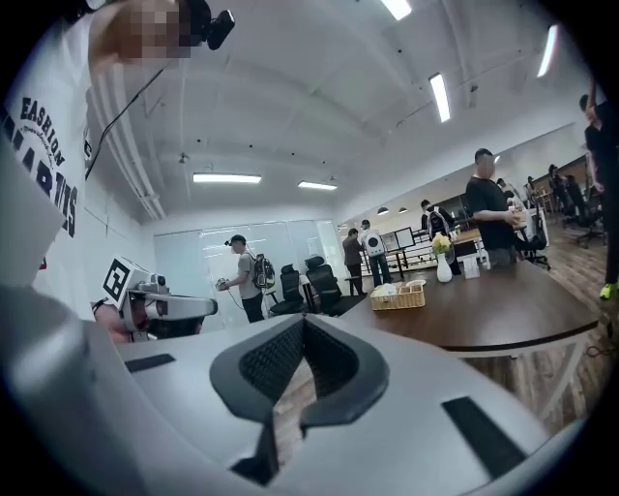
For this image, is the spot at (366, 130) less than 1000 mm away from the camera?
No
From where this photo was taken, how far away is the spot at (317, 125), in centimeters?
262.0
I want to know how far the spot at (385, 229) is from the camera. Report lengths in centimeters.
693.3
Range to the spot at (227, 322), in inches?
108.3
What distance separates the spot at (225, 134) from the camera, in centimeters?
221.3
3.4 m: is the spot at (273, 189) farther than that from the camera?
Yes
